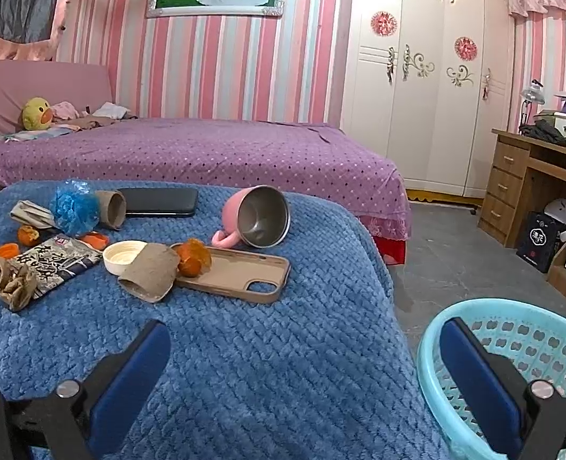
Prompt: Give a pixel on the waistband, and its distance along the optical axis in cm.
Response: I can't see the waistband here.

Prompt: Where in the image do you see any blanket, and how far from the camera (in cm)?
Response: column 248, row 407, 20cm

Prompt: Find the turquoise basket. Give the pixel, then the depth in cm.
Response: column 430, row 369, 22cm

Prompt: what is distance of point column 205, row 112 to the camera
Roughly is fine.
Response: Approx. 289cm

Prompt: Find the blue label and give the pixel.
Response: I can't answer that: there isn't a blue label in the photo.

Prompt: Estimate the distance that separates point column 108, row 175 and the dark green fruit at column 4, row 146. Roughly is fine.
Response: I can't tell, because I don't see any dark green fruit.

